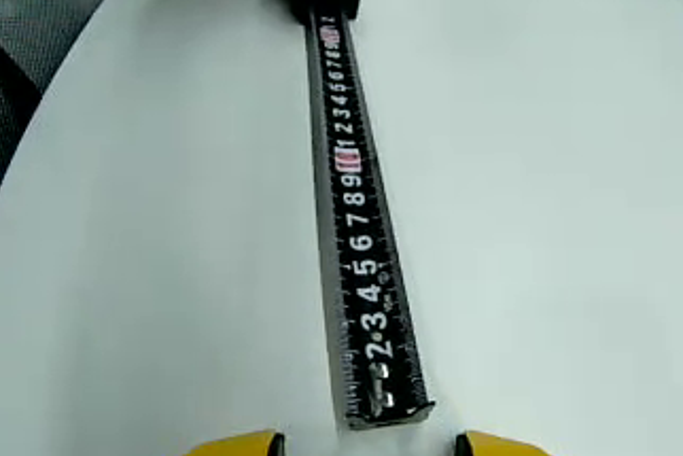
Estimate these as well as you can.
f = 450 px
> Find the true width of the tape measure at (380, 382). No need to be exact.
3 cm.
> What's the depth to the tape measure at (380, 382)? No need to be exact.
13 cm.
